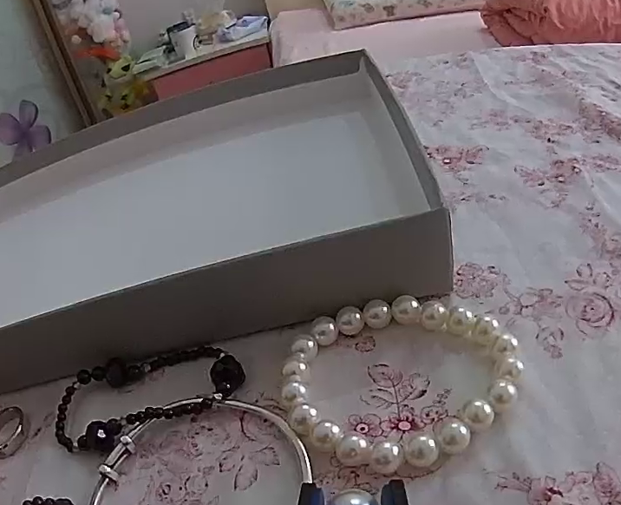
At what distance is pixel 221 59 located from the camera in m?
1.82

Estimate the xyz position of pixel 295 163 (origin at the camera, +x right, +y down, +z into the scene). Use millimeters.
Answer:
(-8, -47, 282)

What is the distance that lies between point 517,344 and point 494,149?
137mm

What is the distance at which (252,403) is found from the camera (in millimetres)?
159

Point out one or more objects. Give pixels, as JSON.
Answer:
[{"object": "thin silver bangle", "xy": [199, 495]}, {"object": "white pearl bracelet", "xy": [402, 396]}, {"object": "black bead bracelet", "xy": [147, 396]}]

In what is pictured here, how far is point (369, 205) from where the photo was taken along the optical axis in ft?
0.77

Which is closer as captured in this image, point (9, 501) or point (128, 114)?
point (9, 501)

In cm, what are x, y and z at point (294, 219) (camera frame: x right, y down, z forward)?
(-0.7, -1.5, 23.9)

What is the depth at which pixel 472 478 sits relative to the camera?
0.12 metres

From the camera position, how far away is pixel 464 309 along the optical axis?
0.17 metres

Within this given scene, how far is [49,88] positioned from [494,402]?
2.21m

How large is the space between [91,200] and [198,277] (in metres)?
0.19

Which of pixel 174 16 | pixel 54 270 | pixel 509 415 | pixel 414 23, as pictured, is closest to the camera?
pixel 509 415

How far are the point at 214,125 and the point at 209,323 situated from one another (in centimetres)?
19.6

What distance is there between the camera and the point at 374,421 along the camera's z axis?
0.484 feet

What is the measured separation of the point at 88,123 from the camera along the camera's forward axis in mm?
2218

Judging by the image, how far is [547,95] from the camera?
30.2 centimetres

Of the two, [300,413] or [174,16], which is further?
[174,16]
